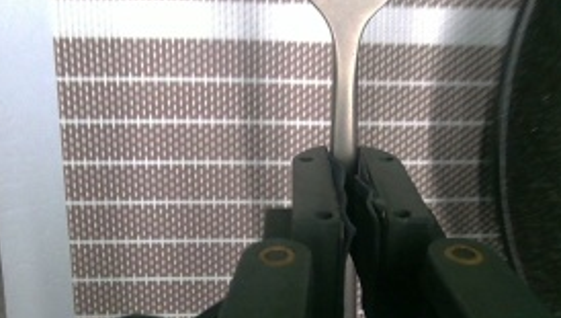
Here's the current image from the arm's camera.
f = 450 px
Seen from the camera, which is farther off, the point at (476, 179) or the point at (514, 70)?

The point at (476, 179)

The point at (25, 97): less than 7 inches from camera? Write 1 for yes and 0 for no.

1

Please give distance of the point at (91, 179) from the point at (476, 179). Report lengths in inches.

About 4.9 inches

